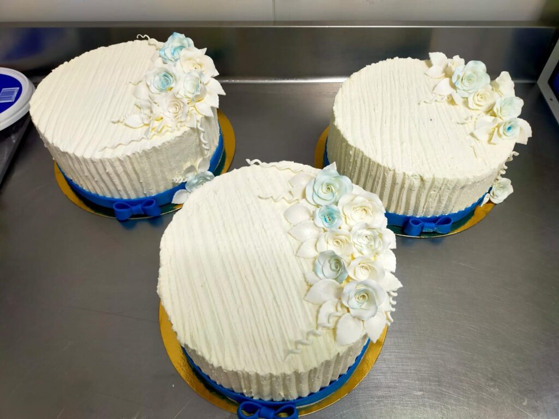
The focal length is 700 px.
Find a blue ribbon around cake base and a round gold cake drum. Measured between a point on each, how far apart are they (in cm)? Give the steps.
Blue ribbon around cake base: at (145, 202), depth ≈ 93.2 cm
Round gold cake drum: at (168, 207), depth ≈ 95.8 cm
Gap across the image ≈ 2.7 cm
Depth gap = 95.8 − 93.2 = 2.6 cm
Total distance = √(gap across the image² + depth gap²) = √(2.7² + 2.6²) = 3.7 cm
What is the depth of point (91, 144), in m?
0.88
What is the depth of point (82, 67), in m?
0.97
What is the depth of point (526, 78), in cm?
111.4
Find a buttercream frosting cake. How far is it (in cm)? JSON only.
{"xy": [278, 277], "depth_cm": 77.1}
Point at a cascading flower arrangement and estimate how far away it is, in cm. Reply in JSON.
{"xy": [344, 255], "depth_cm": 77.4}
